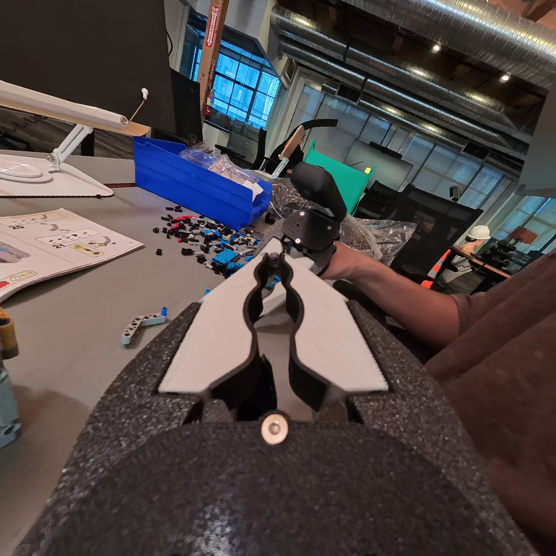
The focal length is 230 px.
Between the grey table at column 75, row 301 and the blue bin at column 192, row 183, the distance is 0.37 metres.
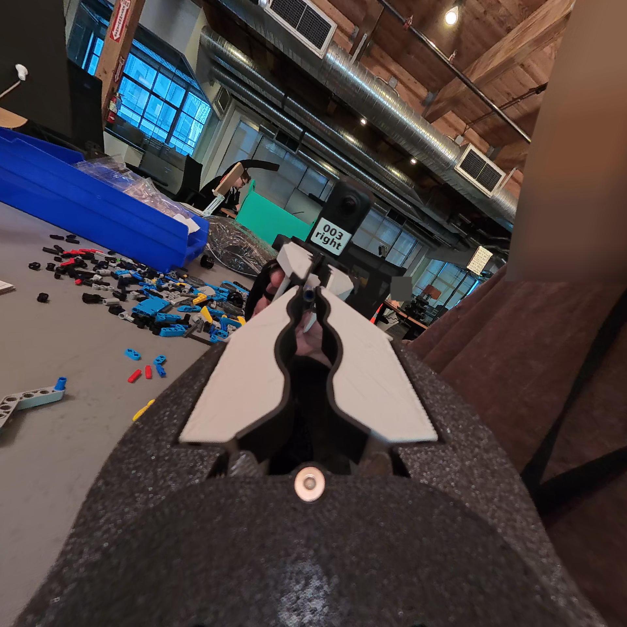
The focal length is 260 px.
Between point column 387, row 112 and the desk at column 68, row 339, the distance is 3.98 metres.
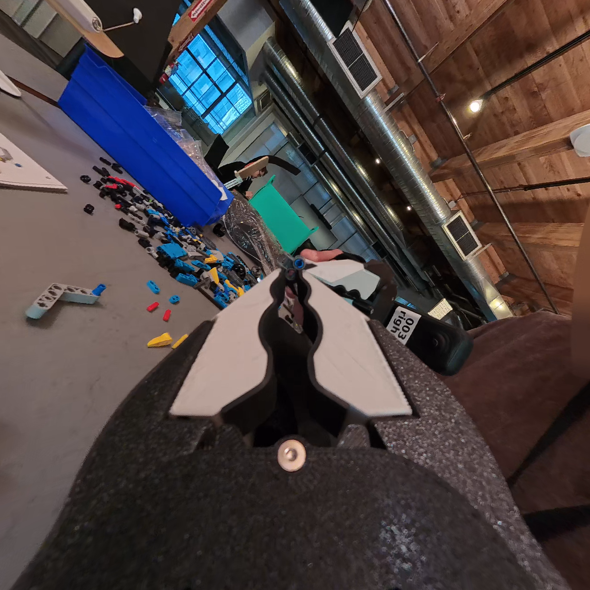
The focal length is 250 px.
Between the blue bin at column 134, row 137 and the grey table at column 64, row 367, the distance is 0.45 metres.
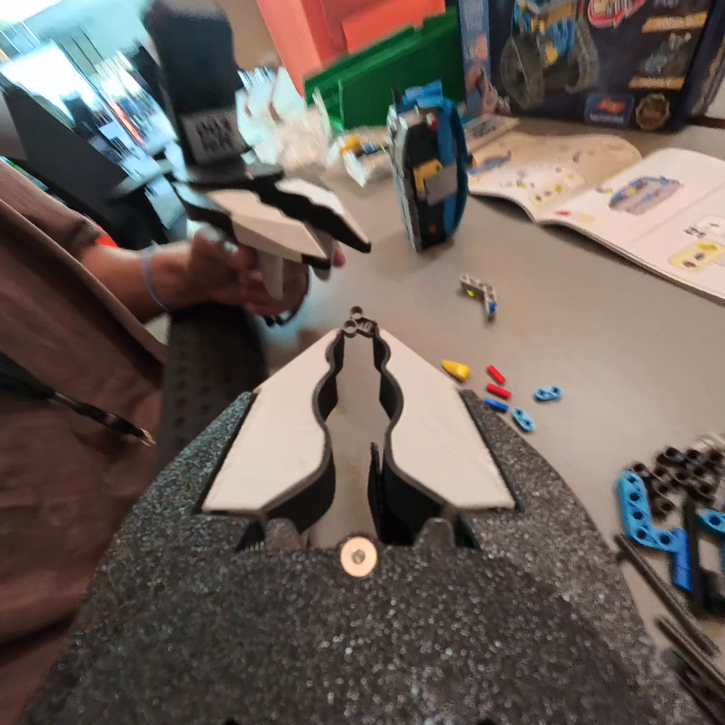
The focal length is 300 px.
Between the open booklet at column 588, row 204 and the blue pin at column 492, row 307, the distance is 0.15 metres.
